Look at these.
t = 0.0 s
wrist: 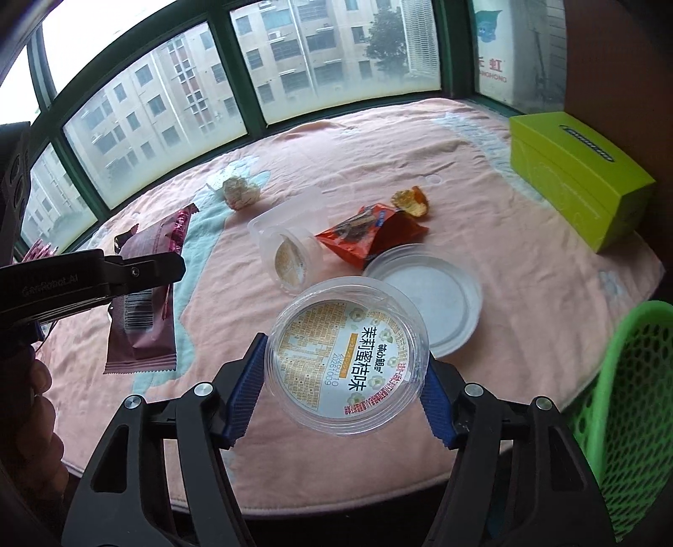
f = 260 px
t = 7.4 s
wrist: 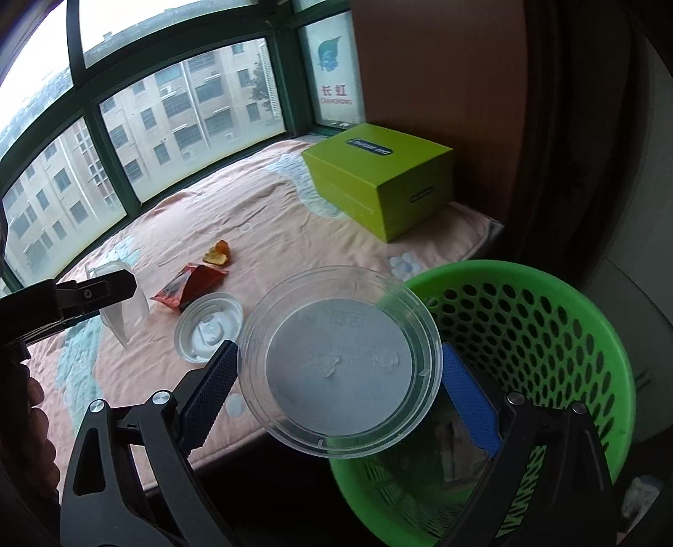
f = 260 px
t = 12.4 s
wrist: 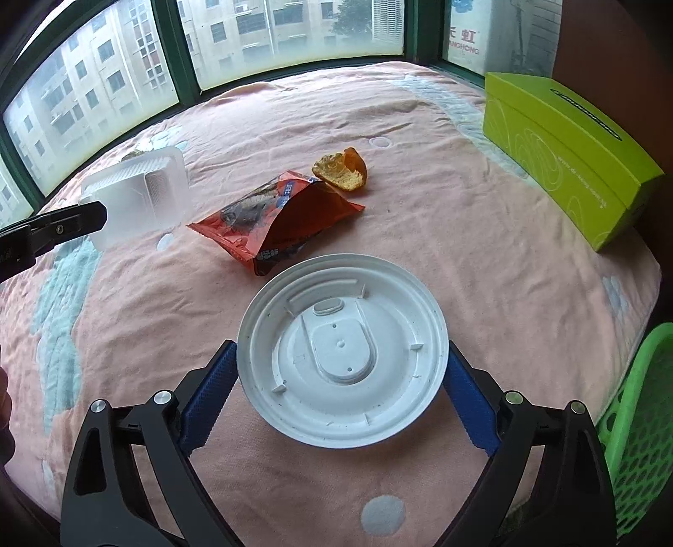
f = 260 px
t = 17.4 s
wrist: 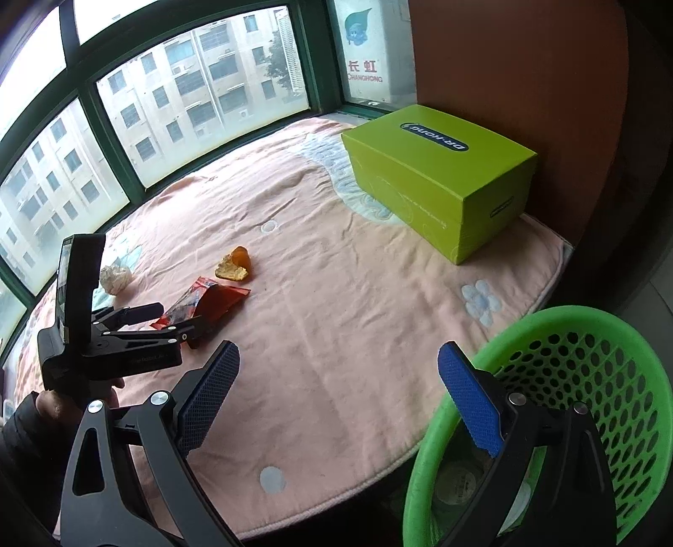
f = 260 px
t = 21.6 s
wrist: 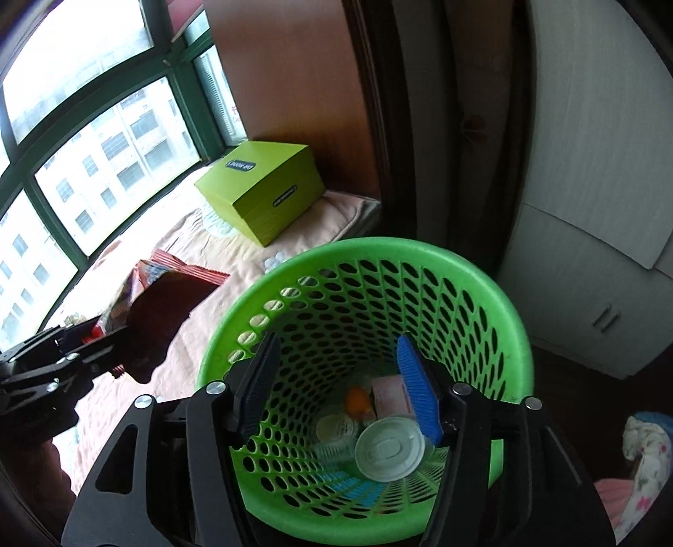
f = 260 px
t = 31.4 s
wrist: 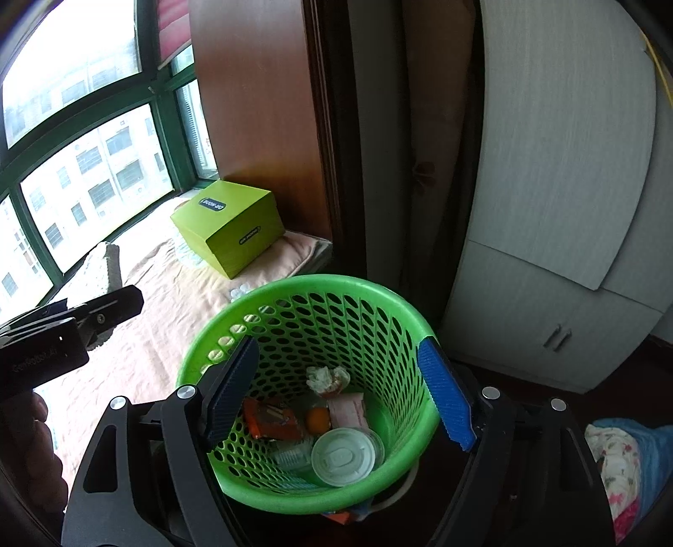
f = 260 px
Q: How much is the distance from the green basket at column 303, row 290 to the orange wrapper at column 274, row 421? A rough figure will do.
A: 0.18 m
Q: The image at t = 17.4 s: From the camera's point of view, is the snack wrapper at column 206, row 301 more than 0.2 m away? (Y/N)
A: Y
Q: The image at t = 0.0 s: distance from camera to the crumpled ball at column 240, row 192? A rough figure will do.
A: 0.34 m
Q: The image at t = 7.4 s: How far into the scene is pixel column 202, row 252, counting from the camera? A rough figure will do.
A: 0.40 m
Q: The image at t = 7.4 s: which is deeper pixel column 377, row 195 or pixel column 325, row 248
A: Pixel column 325, row 248
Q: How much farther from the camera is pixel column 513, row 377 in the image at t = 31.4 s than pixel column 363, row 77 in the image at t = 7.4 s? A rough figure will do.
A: 0.35 m
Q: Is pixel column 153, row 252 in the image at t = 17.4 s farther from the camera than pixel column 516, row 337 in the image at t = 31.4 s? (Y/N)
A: N
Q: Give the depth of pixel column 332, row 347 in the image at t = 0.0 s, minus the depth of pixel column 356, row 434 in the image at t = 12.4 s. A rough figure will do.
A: 0.02 m
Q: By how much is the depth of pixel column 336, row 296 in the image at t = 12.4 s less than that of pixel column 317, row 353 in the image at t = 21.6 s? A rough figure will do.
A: 0.20 m
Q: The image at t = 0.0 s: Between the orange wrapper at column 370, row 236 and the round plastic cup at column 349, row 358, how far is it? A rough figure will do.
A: 0.16 m
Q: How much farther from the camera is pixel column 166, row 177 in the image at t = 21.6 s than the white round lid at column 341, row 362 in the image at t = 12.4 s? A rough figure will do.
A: 0.62 m
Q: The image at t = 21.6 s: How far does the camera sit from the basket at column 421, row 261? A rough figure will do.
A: 0.24 m
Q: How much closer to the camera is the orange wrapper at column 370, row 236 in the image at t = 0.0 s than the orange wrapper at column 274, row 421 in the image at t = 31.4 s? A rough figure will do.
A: 0.06 m
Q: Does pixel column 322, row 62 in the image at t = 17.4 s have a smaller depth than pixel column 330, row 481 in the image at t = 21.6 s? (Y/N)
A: N
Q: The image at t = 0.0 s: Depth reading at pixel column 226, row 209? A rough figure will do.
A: 0.39 m
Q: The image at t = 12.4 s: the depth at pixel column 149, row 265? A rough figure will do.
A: 0.18 m
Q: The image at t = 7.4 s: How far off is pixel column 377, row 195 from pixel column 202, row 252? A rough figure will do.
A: 0.30 m
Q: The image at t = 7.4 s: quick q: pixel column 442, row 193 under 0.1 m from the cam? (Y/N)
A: N
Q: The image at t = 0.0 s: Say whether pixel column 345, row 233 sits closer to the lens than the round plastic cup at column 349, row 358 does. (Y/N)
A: N
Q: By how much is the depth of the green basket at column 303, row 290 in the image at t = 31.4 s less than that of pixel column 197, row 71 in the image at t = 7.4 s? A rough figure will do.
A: 0.18 m
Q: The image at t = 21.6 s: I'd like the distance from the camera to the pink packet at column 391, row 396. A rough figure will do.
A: 0.32 m
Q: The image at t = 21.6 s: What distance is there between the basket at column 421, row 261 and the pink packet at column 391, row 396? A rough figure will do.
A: 0.20 m
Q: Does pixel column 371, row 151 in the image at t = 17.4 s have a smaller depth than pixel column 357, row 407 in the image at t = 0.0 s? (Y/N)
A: N
